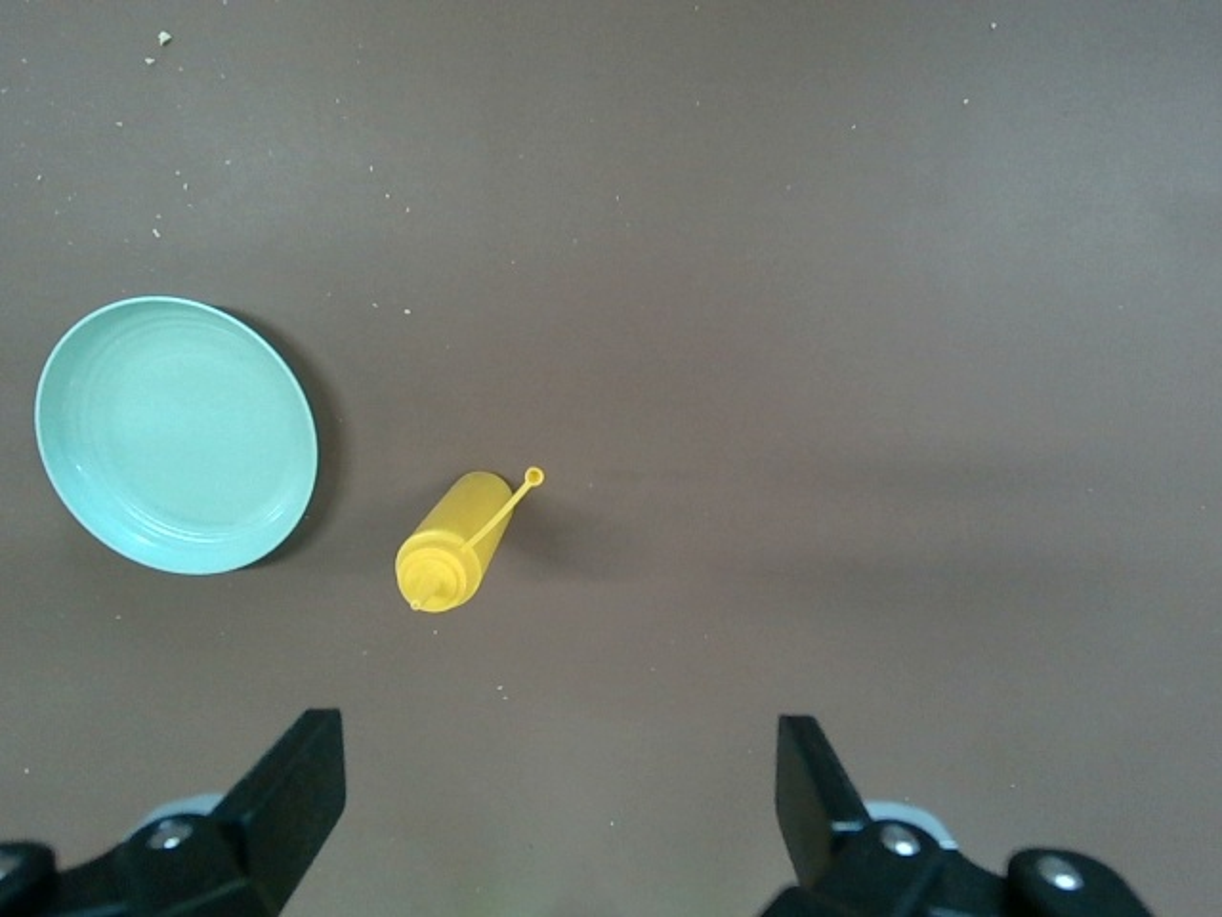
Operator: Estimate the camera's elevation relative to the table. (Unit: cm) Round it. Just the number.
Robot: 52
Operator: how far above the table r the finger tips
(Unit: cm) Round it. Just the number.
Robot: 37
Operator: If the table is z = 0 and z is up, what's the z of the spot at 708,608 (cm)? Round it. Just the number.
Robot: 0
